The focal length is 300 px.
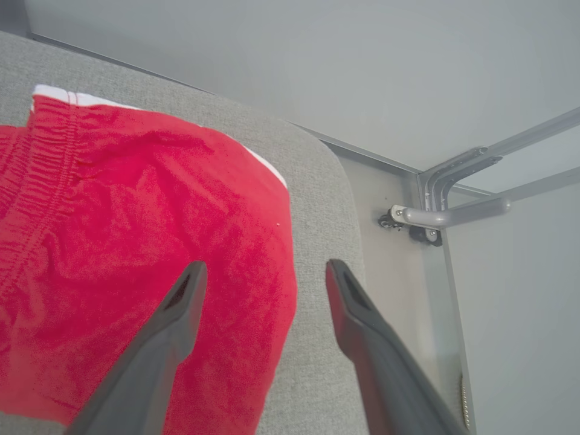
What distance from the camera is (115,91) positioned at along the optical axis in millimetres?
192

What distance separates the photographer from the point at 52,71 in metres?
0.173

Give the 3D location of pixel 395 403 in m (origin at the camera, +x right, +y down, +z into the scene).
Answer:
(0.021, 0.038, 0.059)

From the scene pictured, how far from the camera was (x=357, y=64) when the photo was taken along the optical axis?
51.2 cm

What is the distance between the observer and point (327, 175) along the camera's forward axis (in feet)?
0.874

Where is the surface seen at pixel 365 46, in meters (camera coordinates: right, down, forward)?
(0.113, -0.260, 0.482)

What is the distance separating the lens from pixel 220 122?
0.757 feet

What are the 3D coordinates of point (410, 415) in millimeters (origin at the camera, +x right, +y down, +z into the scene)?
(24, 39, 57)

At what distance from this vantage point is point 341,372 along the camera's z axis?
0.688ft

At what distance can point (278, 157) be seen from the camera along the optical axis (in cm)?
24.7

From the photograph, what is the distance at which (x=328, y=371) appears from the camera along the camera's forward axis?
204 mm

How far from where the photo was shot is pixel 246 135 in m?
0.239
